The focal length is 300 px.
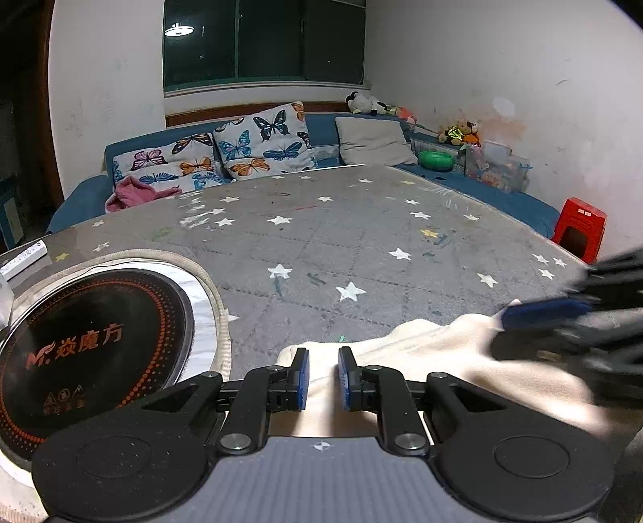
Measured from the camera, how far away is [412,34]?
1932mm

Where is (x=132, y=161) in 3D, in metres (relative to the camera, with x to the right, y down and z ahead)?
(-1.075, -0.688, 1.332)

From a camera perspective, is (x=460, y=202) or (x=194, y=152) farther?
(x=194, y=152)

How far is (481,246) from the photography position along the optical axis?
33.4cm

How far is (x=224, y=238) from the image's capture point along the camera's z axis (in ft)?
1.09

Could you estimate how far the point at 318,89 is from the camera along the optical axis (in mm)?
2345

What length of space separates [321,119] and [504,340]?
2127mm

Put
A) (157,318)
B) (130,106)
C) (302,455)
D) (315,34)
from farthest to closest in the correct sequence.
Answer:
(315,34) > (130,106) > (157,318) > (302,455)

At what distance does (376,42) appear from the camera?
7.570ft

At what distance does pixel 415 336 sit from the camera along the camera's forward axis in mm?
178

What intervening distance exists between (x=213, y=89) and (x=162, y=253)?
7.598ft

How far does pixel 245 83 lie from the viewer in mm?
2052

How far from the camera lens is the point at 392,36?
211.6cm

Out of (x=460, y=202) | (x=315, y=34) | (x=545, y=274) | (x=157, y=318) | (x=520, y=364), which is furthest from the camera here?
(x=315, y=34)

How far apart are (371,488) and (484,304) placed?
239 mm

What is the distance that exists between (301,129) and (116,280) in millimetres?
1813

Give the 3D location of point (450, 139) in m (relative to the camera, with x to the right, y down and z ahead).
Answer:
(0.999, -1.129, 1.993)

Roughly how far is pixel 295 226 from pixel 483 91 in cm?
229.8

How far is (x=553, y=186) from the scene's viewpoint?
1.51 metres

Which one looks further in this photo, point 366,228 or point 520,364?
point 366,228

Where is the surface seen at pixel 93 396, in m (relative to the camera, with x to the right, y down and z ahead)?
(-0.163, 0.080, 0.153)

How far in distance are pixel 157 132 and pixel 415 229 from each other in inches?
68.87

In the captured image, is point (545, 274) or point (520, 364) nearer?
point (520, 364)
